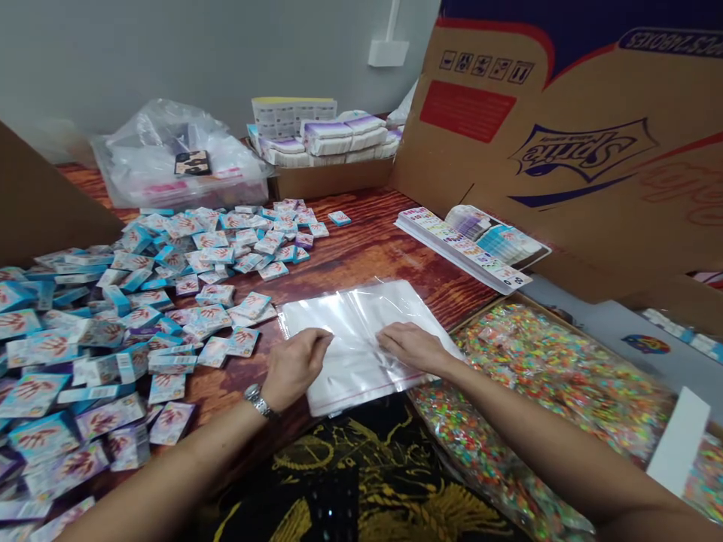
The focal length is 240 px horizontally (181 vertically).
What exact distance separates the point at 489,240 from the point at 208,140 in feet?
2.551

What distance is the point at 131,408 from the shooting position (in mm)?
288

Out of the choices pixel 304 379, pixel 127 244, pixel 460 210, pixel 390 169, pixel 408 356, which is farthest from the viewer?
pixel 390 169

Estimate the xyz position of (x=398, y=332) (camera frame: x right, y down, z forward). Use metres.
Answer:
(0.057, 0.130, 0.380)

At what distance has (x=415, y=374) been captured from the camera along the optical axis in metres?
0.402

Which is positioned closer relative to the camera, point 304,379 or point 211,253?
point 304,379

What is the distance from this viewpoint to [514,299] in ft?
1.956

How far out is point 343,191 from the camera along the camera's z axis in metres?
0.743

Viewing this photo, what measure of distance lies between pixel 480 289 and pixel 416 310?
7.56 inches

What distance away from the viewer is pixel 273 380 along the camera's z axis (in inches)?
10.53

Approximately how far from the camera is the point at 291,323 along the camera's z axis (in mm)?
430

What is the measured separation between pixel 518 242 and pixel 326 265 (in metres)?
0.435

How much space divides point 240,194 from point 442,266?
1.827 ft

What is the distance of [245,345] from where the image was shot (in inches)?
14.93

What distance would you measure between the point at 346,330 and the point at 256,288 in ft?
0.728

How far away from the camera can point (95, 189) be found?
580mm

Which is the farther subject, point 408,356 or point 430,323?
point 430,323

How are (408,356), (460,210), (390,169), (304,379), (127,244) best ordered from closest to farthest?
(304,379) < (408,356) < (127,244) < (460,210) < (390,169)

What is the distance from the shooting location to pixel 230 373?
0.367 meters

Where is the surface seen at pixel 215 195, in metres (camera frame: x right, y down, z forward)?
(-0.349, -0.238, 0.532)

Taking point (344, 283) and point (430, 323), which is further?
point (344, 283)

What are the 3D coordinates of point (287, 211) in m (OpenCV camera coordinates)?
(-0.195, -0.206, 0.605)

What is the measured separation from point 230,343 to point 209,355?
0.042 metres
